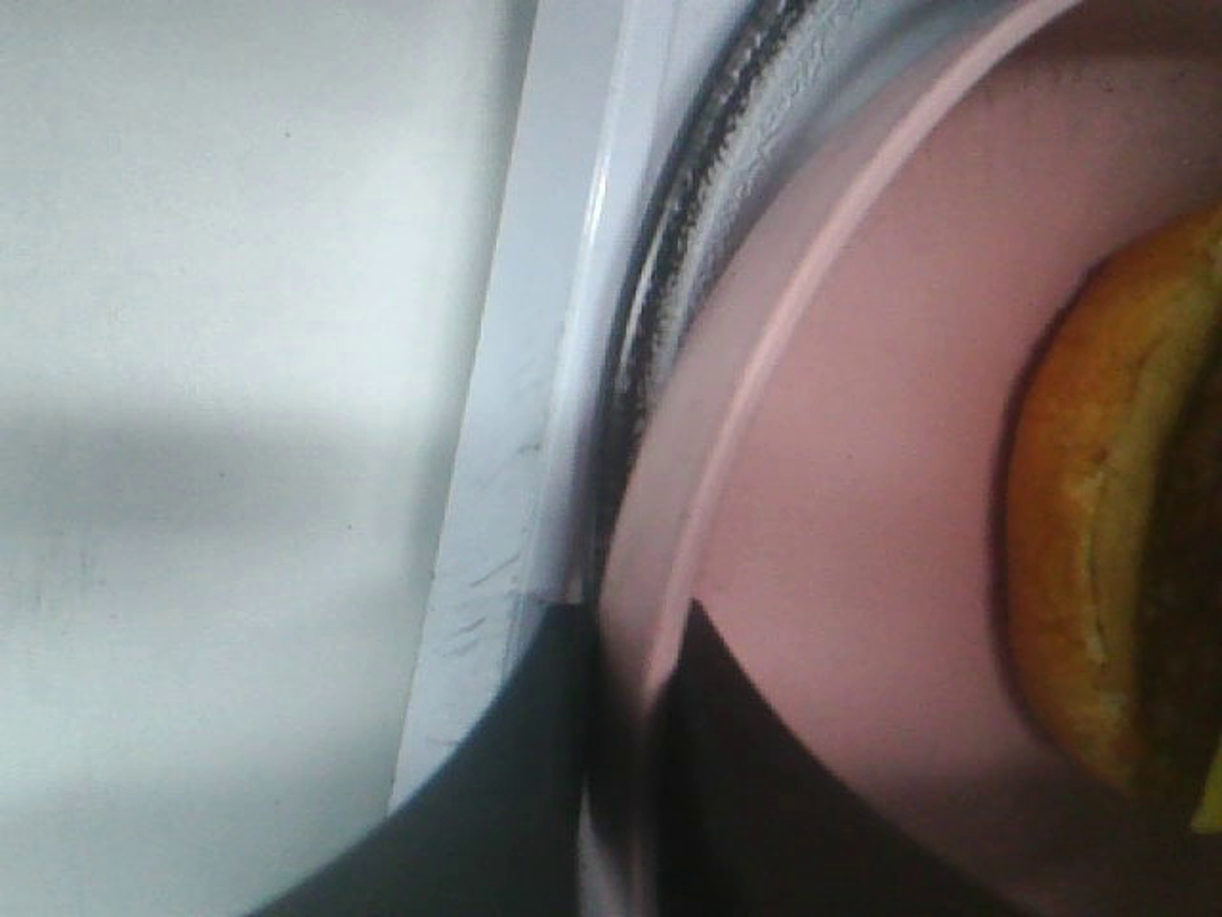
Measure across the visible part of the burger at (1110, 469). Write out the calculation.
True size ≈ 8.5 cm
Opposite edges: (1110, 260), (1110, 784)
Size in the image = 784 - 260 = 524 px
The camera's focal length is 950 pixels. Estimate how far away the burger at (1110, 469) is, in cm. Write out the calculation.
Depth = focal length × true size / size in the image = 950 × 8.5 / 524 = 15.4 cm
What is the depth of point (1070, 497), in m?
0.15
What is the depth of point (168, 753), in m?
0.16
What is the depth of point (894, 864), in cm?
6.6
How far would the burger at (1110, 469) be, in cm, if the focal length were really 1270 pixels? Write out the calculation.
Depth = focal length × true size / size in the image = 1270 × 8.5 / 524 = 20.6 cm
